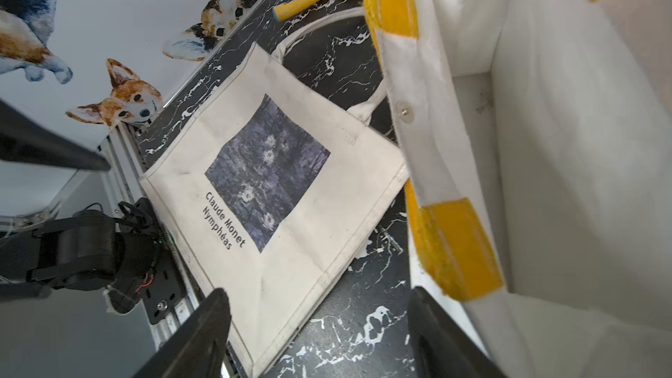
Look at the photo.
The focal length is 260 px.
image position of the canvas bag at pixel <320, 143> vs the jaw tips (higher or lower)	higher
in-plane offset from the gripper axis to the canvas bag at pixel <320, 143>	left 1 cm / down 6 cm
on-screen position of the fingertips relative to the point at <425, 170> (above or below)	below
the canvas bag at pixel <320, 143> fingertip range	26 cm
